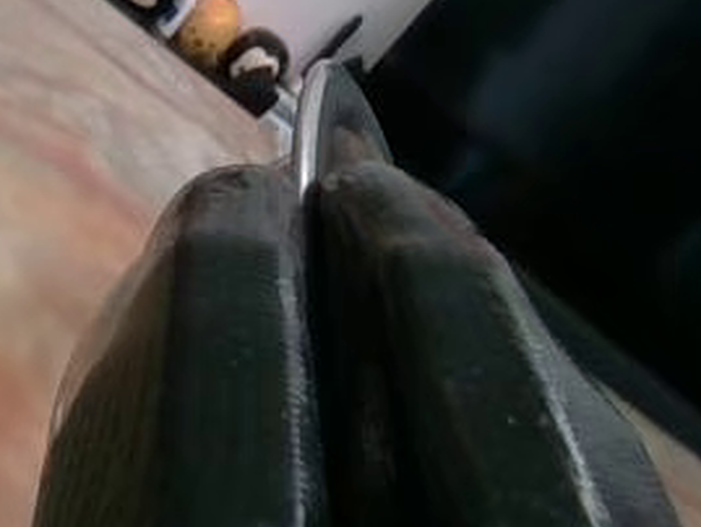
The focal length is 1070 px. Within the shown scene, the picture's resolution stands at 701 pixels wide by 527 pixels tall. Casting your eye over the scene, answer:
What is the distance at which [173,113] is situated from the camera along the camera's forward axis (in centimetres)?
76.3

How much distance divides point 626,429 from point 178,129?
0.692 metres

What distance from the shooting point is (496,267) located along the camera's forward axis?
75mm

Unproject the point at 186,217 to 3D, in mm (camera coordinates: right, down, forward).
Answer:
(-12, -3, 78)

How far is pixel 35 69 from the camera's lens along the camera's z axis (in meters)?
0.623

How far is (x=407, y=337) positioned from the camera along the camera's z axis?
69 mm

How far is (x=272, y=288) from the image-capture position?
0.229 feet

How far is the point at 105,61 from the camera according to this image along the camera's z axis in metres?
0.741

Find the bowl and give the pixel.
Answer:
[332, 116]

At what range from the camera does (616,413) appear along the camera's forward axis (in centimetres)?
6.9

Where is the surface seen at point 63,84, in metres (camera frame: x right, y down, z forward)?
(-0.177, -0.110, 0.636)

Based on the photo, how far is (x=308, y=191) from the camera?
97mm
